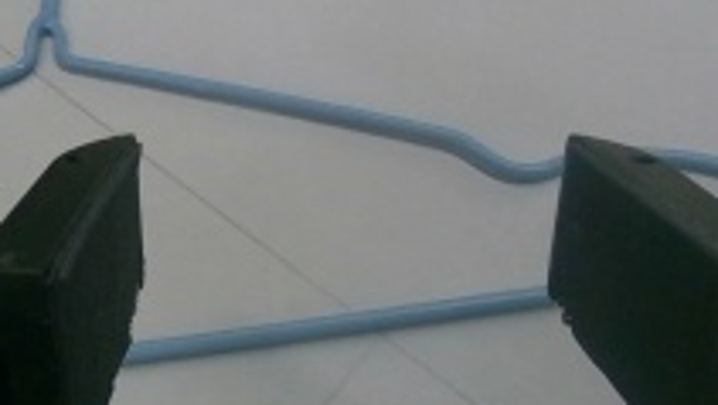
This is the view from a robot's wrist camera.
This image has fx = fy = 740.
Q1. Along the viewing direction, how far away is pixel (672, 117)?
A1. 8.6 inches

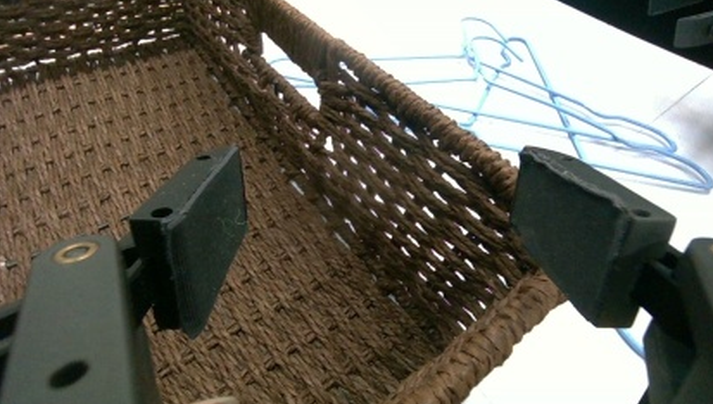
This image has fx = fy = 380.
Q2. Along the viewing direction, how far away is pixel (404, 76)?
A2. 15.2 inches

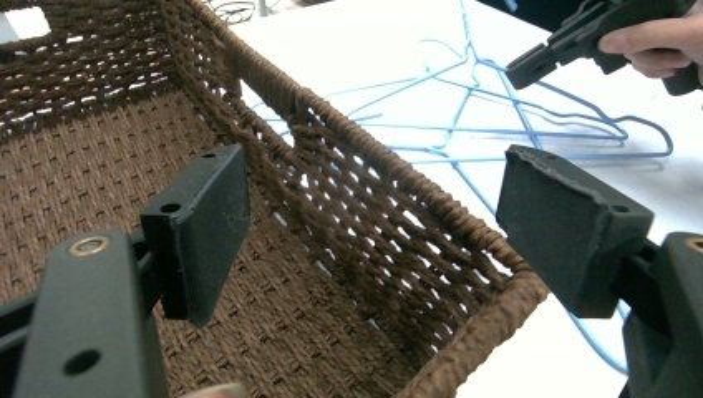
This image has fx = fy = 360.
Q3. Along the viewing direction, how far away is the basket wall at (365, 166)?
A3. 6.9 inches

